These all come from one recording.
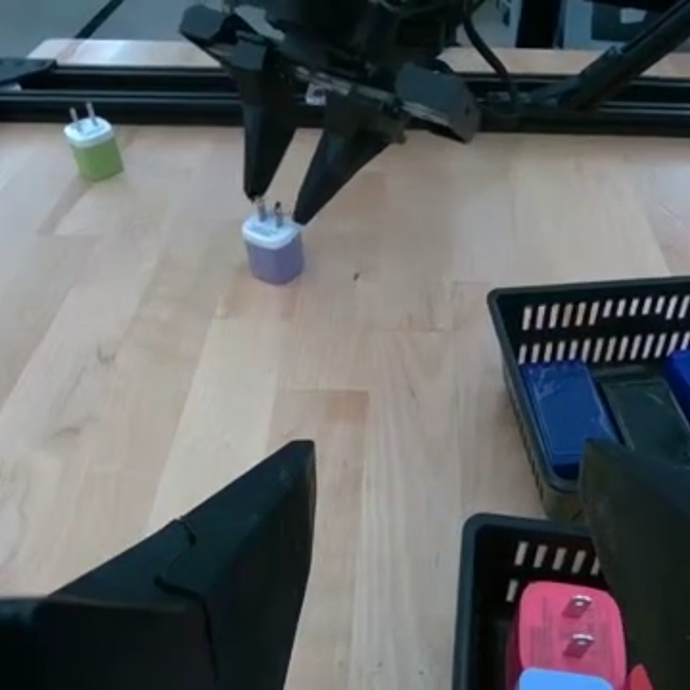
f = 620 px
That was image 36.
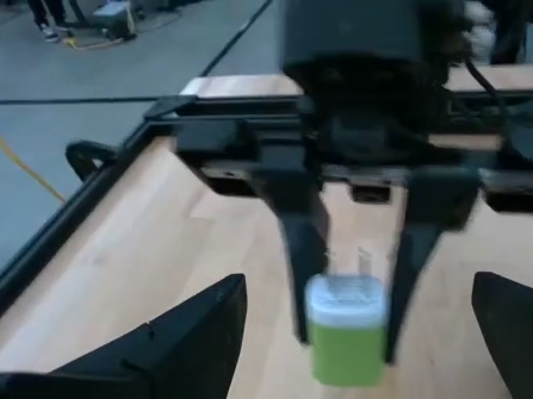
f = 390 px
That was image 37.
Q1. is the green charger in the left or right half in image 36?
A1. Left

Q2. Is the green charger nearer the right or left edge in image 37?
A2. Right

